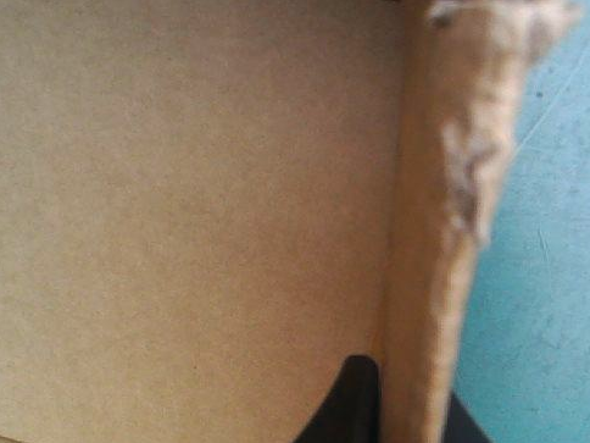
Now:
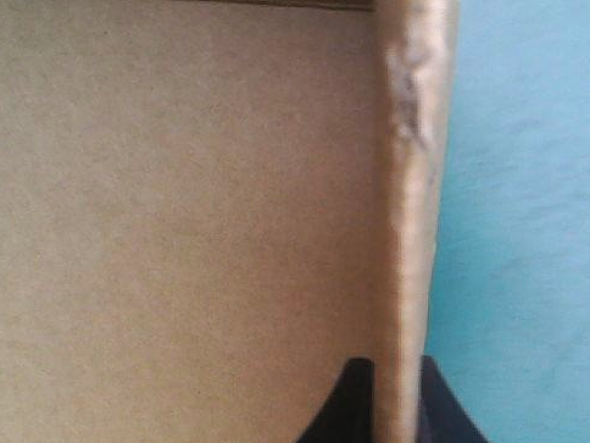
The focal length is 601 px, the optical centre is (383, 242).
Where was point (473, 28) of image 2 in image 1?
out of view
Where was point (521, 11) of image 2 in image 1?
out of view
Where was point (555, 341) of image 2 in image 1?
out of view
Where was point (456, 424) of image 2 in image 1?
on the gripper
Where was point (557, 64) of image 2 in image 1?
out of view
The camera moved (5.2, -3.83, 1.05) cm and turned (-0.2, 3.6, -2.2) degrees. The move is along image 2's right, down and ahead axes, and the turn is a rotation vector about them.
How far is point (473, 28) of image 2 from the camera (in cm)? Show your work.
Same point in image 1: out of view, so can't triangulate
Depth ≈ 21.3 cm
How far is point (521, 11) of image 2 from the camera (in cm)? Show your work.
Same point in image 1: out of view, so can't triangulate
Depth ≈ 21.1 cm
